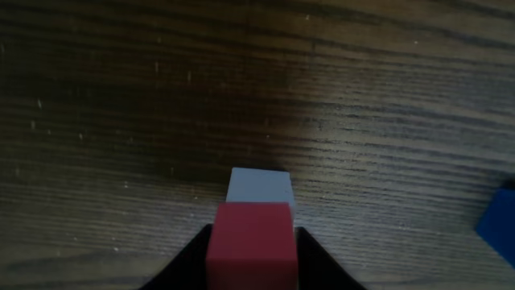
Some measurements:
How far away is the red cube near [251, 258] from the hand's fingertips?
About 0.026 meters from the red cube near [251, 258].
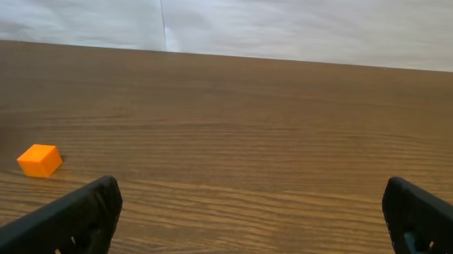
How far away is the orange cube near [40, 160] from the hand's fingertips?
About 0.311 meters from the orange cube near [40, 160].
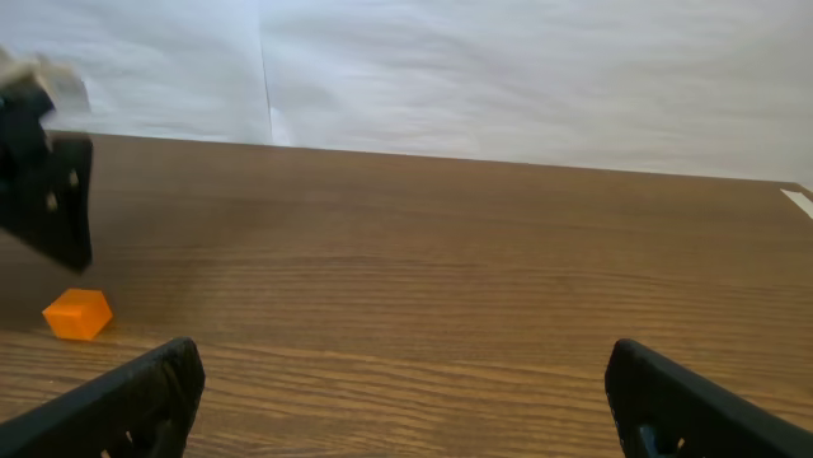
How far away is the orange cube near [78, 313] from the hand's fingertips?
About 0.312 meters from the orange cube near [78, 313].
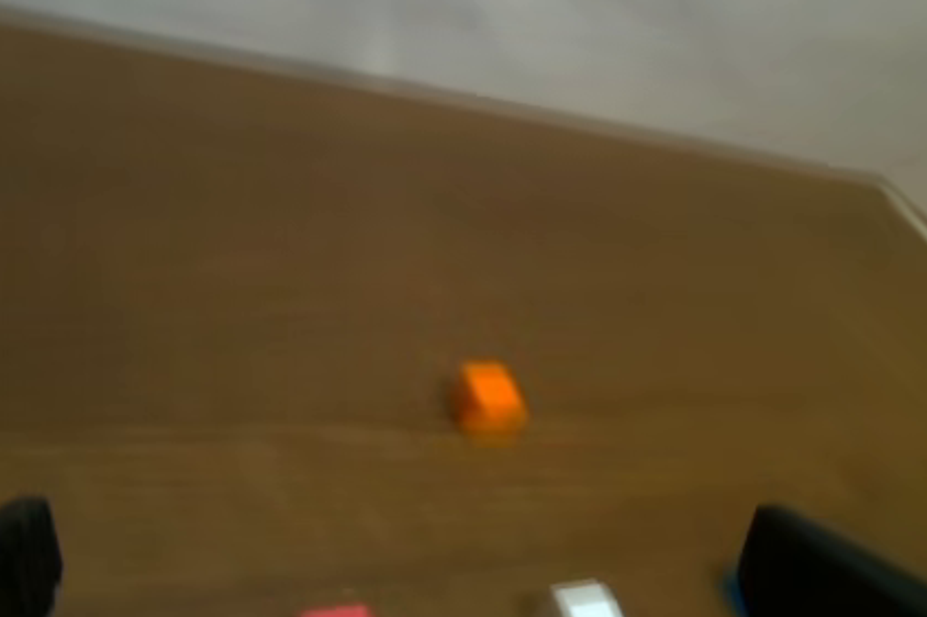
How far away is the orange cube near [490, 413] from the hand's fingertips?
About 0.293 meters from the orange cube near [490, 413].
